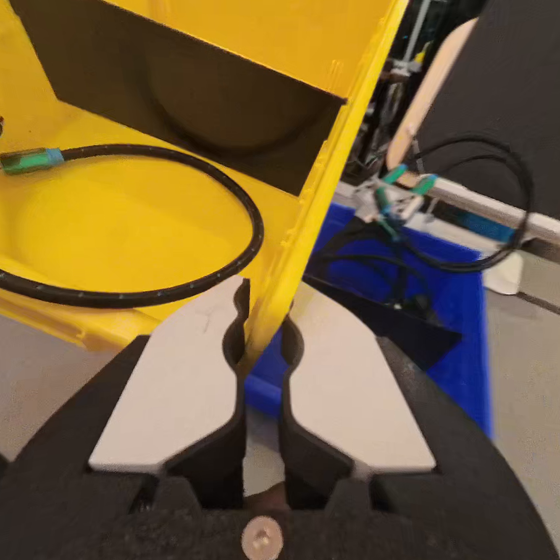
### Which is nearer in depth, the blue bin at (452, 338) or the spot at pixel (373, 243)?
Of the blue bin at (452, 338) and the spot at pixel (373, 243), the camera is closer to the blue bin at (452, 338).

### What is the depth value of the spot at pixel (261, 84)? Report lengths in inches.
In camera coordinates, the spot at pixel (261, 84) has a depth of 7.4 in.

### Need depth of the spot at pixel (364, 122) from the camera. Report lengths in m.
The distance from the camera to the spot at pixel (364, 122) is 3.123 m.

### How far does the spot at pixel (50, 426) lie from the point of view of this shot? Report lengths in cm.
The camera sees the spot at pixel (50, 426) at a depth of 6.5 cm.

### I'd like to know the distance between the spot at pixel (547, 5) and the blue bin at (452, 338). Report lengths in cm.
From the spot at pixel (547, 5) to the blue bin at (452, 338) it is 48.1 cm.

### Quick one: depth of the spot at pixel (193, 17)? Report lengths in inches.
The distance from the camera to the spot at pixel (193, 17) is 11.3 in.

